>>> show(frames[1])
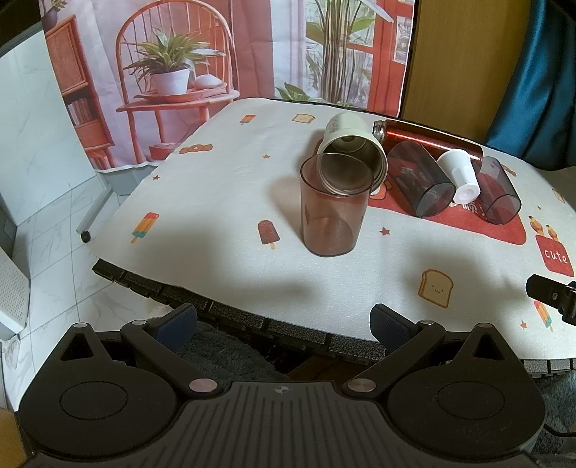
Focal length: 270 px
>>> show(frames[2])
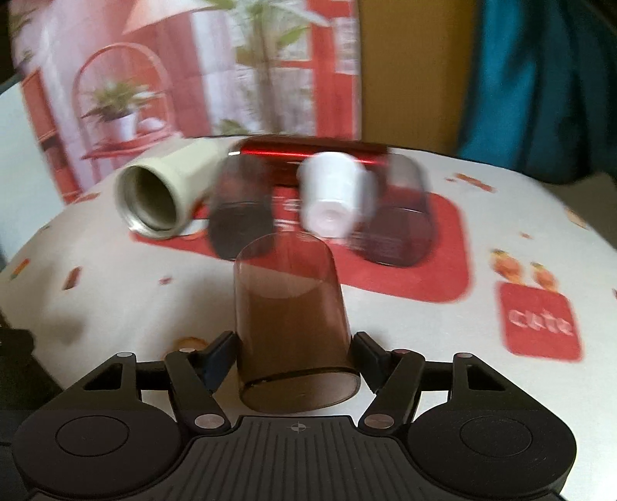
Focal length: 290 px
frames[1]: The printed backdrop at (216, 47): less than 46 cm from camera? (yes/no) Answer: No.
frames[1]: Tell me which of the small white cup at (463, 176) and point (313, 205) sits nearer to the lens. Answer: Point (313, 205).
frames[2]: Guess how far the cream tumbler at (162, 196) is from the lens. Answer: 30.4 cm.
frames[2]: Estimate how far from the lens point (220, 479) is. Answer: 3.9 cm.
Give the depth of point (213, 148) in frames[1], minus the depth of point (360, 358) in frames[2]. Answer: 32.8 cm.
